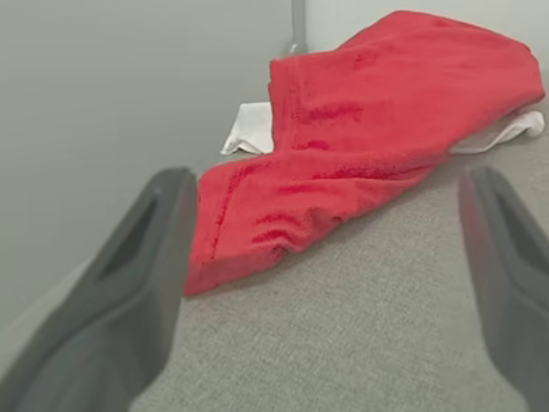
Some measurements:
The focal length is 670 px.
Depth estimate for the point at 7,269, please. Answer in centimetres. 68.6 centimetres.
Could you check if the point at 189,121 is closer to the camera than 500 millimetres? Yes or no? No.
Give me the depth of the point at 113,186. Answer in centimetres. 75.9 centimetres.
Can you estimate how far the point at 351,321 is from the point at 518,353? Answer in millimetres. 235 millimetres.
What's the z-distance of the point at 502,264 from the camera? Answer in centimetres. 8.1 centimetres.
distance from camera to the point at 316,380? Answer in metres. 0.289 metres.
